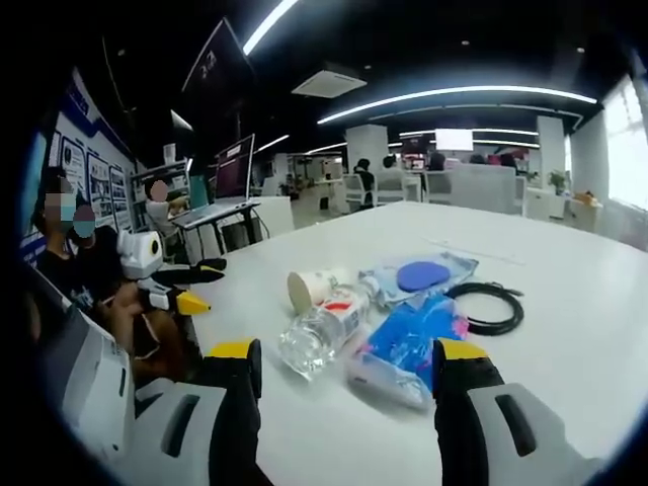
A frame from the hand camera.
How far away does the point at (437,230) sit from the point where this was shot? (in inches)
26.4 inches

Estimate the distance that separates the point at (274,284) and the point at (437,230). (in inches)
21.1 inches

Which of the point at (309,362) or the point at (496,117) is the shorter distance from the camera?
the point at (309,362)

